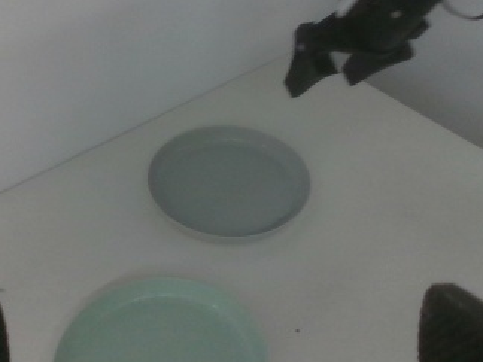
Input: For the grey bowl near (228, 182), is its width over 240mm? Yes or no?
Output: No
Input: Could you work out the distance between the grey bowl near (228, 182) and the green bowl near (158, 359) in millimeters?
Output: 237mm
Input: Camera-to-green bowl near (158, 359) range in millimeters?
Output: 609mm
